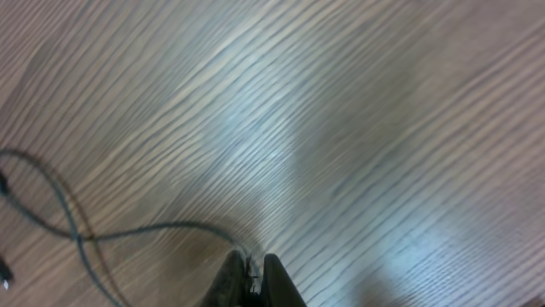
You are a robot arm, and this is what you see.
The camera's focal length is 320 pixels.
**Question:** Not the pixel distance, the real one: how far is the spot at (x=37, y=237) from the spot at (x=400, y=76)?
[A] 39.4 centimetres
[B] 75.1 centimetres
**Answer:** A

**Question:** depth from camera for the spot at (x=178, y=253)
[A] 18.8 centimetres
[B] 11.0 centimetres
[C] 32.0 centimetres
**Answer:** C

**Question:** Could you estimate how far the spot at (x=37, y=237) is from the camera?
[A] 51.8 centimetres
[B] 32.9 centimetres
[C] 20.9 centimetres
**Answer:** B

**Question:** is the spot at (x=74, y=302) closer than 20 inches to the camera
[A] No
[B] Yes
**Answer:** B

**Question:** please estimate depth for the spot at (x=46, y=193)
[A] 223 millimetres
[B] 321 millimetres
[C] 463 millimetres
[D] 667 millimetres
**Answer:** B

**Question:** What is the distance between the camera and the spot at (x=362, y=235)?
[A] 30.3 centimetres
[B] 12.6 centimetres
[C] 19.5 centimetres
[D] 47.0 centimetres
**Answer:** A

